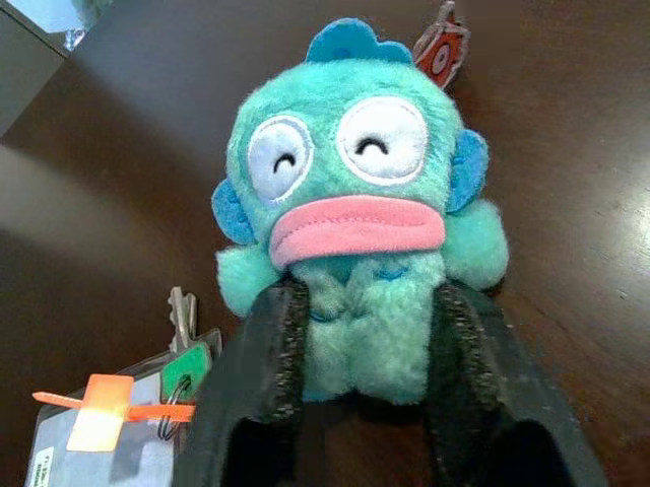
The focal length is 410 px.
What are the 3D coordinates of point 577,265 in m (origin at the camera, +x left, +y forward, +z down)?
(-0.065, 0.105, 0.007)

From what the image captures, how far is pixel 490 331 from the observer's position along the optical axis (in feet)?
0.25

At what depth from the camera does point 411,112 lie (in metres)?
0.10

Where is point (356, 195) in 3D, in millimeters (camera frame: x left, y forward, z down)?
(-7, 91, -10)

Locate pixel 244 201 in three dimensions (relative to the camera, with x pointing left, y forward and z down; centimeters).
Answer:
(2.2, 11.4, -1.1)

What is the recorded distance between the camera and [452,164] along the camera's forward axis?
0.10m

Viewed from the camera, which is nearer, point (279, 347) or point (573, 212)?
point (279, 347)

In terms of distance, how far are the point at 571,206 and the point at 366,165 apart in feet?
0.20

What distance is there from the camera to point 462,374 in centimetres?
7.3

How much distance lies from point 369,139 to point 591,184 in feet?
0.22

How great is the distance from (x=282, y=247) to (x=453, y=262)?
42 millimetres

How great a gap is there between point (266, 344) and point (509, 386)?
0.139 feet

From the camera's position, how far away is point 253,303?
9.2 centimetres

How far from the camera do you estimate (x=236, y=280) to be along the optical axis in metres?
0.11

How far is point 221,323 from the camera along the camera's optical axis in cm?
15.1

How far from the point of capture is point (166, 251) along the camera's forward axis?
0.19m

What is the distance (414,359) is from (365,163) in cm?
4.5

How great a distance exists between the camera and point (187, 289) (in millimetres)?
170

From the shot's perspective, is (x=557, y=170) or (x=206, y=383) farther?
(x=557, y=170)

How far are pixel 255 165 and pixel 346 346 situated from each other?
49 millimetres

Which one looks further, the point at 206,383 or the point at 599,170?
the point at 599,170
